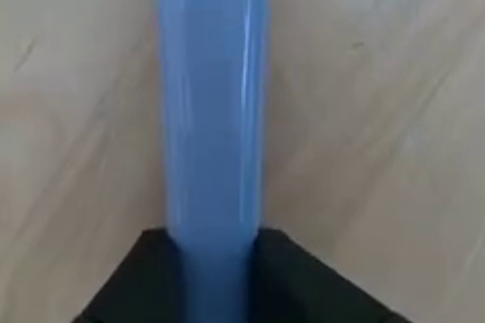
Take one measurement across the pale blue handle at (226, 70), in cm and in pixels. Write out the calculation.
Actual span ~ 1.4 cm
Edges: (163, 70), (262, 70)
Span in the image = 262 - 163 = 99 px
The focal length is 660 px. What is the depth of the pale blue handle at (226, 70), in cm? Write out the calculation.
Distance = focal length * actual span / span in the image = 660 * 1.4 / 99 = 9.3 cm
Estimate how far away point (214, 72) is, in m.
0.089
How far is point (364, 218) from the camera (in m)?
0.117
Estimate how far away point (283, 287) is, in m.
0.084
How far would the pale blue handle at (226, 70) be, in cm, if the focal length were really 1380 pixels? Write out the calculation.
Distance = focal length * actual span / span in the image = 1380 * 1.4 / 99 = 19.5 cm
